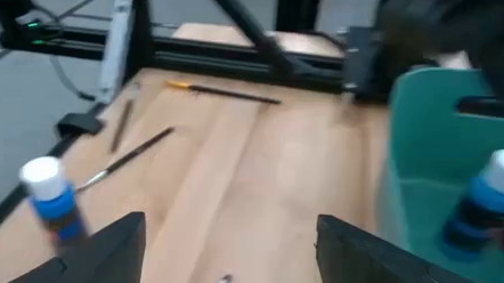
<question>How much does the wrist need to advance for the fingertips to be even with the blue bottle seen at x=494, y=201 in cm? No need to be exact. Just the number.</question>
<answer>14</answer>
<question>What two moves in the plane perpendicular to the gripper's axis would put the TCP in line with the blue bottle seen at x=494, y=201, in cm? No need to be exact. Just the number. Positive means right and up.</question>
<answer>(20, -6)</answer>
